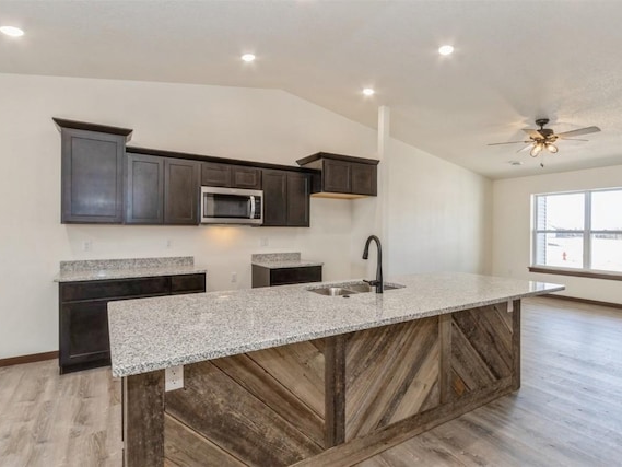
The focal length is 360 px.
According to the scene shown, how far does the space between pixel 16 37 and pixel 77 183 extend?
3.99 ft

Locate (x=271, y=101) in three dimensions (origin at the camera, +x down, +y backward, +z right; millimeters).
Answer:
(-1844, -4962, -545)

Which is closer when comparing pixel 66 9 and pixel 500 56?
pixel 66 9

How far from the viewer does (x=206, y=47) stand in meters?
3.30

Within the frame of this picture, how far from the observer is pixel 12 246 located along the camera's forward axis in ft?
11.5

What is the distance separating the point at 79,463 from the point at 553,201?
26.6ft

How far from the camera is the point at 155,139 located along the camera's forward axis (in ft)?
13.7

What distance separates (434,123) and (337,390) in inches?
168

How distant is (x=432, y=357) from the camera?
2313 millimetres

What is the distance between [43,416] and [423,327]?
8.97ft

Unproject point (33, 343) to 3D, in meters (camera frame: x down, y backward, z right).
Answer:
(1.11, -3.62, -2.79)

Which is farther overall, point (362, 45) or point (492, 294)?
point (362, 45)

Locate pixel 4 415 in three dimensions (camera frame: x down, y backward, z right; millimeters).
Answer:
(1293, -2563, -2179)

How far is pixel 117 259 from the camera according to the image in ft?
13.0

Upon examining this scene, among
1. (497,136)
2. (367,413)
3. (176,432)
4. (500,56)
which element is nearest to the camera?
(176,432)

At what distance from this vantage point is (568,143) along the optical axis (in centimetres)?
519

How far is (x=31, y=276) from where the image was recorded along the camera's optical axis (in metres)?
3.60

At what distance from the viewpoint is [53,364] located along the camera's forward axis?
11.6ft

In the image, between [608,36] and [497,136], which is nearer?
[608,36]

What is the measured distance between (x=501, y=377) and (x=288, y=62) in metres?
3.57

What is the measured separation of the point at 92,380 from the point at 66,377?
0.27m

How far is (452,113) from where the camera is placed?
4.58m

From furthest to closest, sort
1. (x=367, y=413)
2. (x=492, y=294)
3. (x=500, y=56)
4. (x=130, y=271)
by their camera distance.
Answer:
1. (x=130, y=271)
2. (x=500, y=56)
3. (x=492, y=294)
4. (x=367, y=413)
